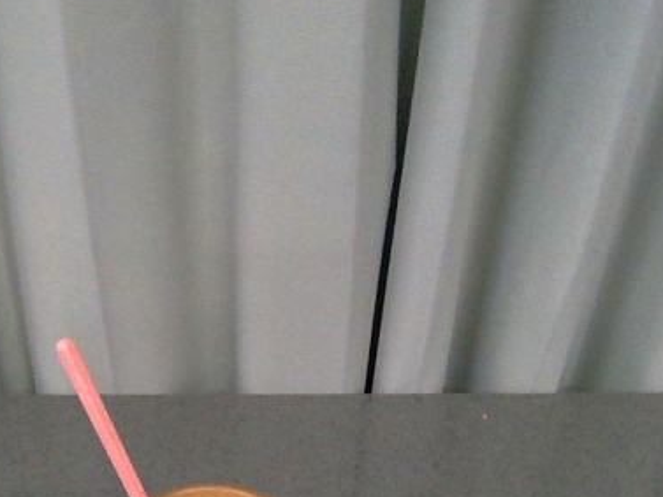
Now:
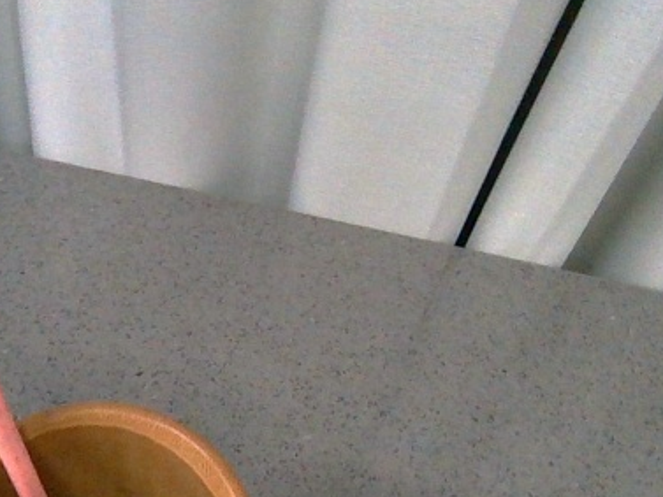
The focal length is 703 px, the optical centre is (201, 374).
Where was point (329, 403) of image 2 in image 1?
out of view
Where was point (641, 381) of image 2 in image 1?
[516, 452]
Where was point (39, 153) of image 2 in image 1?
[47, 392]
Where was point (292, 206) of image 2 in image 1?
[241, 391]
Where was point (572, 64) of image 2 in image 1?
[400, 262]
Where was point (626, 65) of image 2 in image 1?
[432, 257]
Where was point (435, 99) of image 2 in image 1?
[322, 299]
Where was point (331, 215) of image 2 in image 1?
[272, 391]
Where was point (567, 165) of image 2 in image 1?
[419, 323]
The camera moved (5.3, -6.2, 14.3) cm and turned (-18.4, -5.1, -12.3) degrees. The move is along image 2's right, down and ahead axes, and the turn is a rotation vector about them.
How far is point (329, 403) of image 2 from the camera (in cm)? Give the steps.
Same point in image 1: out of view, so can't triangulate
Estimated depth ≈ 37.8 cm
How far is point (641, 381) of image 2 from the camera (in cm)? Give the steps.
Same point in image 1: (516, 452)
Lens distortion: small
Corrected for the turn = (516, 452) rotated by (18.4, 5.1, 12.3) degrees = (594, 300)
Parallax in y = 300 − 381 = -81 px
Pixels from centre = 300 − 374 = -74 px
Depth = (focal length × move down − pixels from centre × move ahead) / parallax = (703 × (-6.2) − (-74) × 14.3) / (-81) = (-4358.6 − (-1058.2)) / (-81) = -3300.4 / (-81) = 40.7 cm
